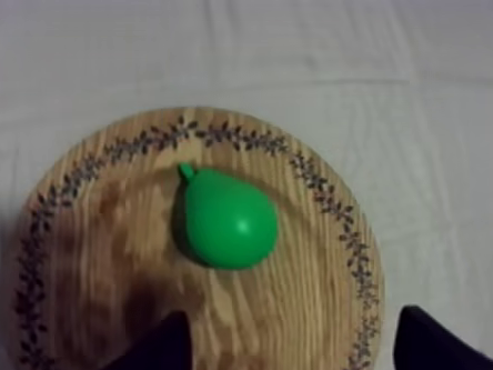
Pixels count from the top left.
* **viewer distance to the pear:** 313 mm
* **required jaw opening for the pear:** 85 mm
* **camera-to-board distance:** 354 mm
